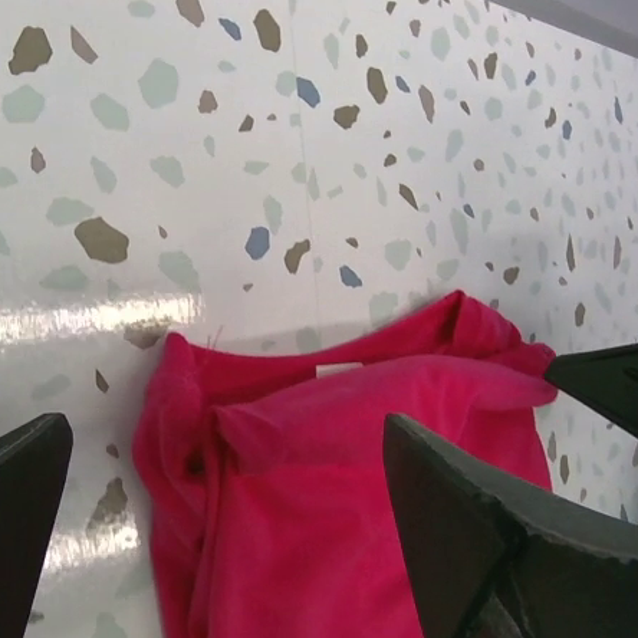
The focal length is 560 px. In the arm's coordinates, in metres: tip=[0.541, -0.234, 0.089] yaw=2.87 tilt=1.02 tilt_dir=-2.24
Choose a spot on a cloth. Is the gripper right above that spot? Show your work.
Cloth: at (276, 551)
Where the gripper would land: (133, 408)
Error right in the image: about 0.052 m
Error up in the image: about -0.055 m
Image right, in the arm's axes = (cos(yaw), sin(yaw)) = (cos(2.87), sin(2.87)) = (-0.963, 0.268)
Image up, in the arm's axes = (-sin(yaw), cos(yaw)) = (-0.268, -0.963)
Move = error right * image right + error up * image up = 0.052 * (-0.963, 0.268) + (-0.055) * (-0.268, -0.963) = (-0.035, 0.067) m
Target = tip + move = (0.541, -0.234) + (-0.035, 0.067) = (0.506, -0.167) m
Length of the move = sqrt((-0.035)^2 + 0.067^2) = 0.076 m
Lined up (within 0.02 m)? 0.076 >= 0.02, so no
